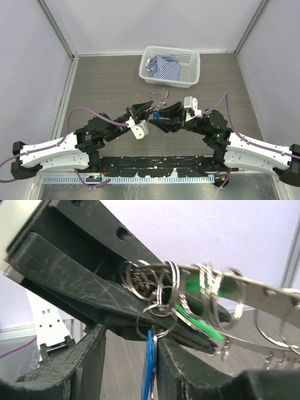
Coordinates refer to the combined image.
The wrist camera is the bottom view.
Relative to the jaws, the side-to-side position of the blue key at 149,365 is 1.1 centimeters right.
